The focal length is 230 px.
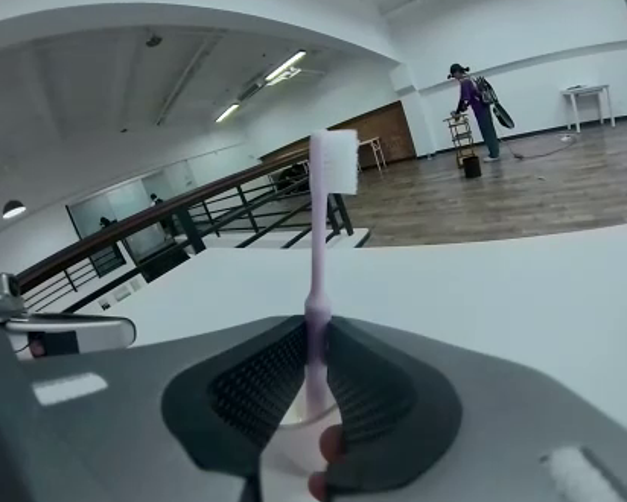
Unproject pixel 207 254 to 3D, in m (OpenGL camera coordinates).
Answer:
(-0.357, -0.021, -0.749)

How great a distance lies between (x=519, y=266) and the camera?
8.70 inches

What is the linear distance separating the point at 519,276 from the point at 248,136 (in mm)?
7276

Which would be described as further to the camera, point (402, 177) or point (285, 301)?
point (402, 177)

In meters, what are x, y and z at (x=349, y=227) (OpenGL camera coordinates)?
(0.330, 0.213, -2.092)

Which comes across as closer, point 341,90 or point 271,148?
point 341,90

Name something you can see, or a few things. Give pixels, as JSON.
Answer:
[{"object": "upright toothbrush", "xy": [320, 262]}]

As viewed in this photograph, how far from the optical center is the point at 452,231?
168.5cm

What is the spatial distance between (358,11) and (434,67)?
1.948 m

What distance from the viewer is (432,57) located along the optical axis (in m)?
3.082

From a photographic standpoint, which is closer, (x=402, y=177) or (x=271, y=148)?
(x=402, y=177)

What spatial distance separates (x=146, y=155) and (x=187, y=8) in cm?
571.3

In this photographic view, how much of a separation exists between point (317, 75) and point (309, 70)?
44.4 cm

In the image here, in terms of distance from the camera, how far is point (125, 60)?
7.384 feet

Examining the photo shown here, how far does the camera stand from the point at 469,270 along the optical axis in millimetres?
261

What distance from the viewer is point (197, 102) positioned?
5.000m

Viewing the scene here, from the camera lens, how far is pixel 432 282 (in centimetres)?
27.4

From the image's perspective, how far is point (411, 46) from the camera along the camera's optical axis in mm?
3157
